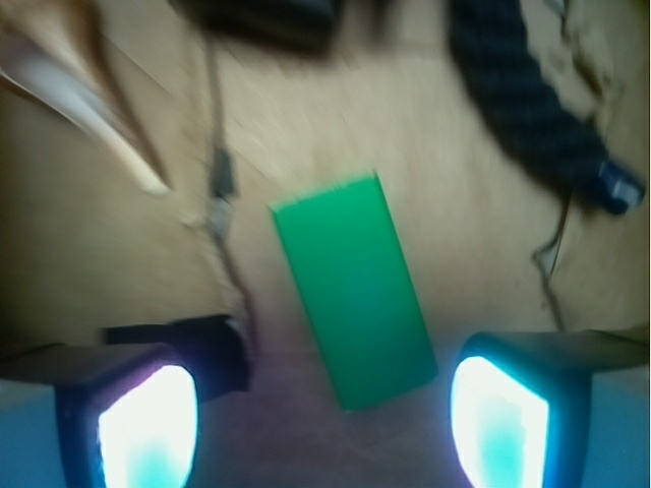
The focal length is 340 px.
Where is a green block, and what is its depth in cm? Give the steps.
Location: (338, 231)
Edge pixels: (324, 191), (390, 398)
Span in pixels = √((390 − 324)² + (398 − 191)²) = 217 px
True span ≈ 5.9 cm
Distance = focal length × true span / span in pixels = 340 × 5.9 / 217 = 9.2 cm
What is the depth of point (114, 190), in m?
0.099
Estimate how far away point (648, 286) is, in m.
0.095
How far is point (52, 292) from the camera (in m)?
0.104
